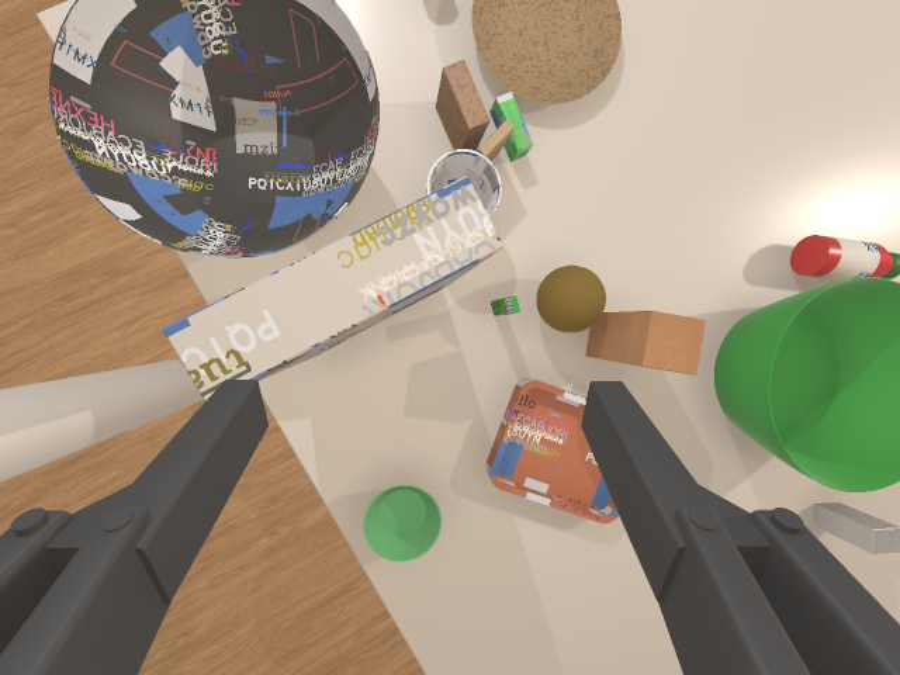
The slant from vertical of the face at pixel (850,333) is 17 deg.
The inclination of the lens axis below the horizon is 82 deg.
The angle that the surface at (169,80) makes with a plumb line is 40 deg.
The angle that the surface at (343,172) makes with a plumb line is 40 deg.
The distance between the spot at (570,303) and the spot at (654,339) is 7.8 cm.
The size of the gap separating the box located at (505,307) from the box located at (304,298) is 5.2 cm.
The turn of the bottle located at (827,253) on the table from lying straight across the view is 6 deg.
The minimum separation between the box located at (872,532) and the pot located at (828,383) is 6.9 cm.
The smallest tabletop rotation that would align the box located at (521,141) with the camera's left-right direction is 66 deg.
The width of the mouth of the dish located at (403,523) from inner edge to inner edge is 7.3 cm.
